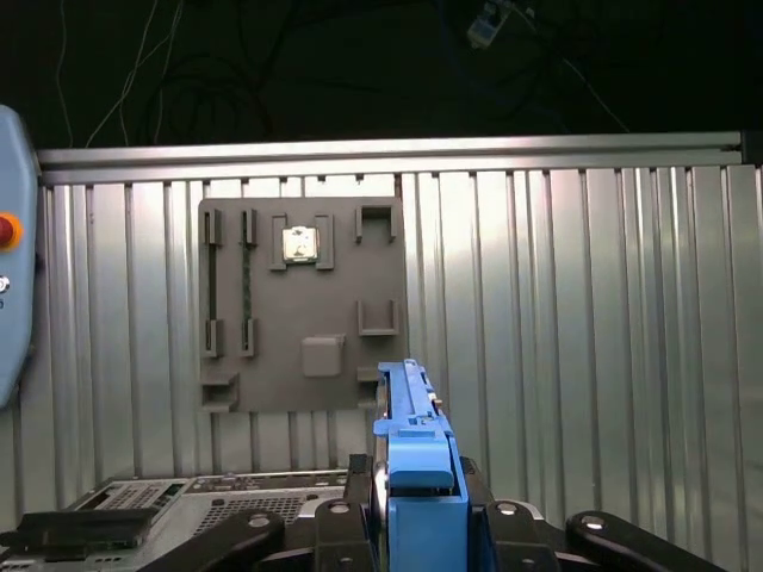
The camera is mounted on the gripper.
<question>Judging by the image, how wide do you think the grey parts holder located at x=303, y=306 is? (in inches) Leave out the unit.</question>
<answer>8.0</answer>
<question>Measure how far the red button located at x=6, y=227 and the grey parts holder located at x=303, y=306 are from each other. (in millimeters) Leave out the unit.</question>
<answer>283</answer>
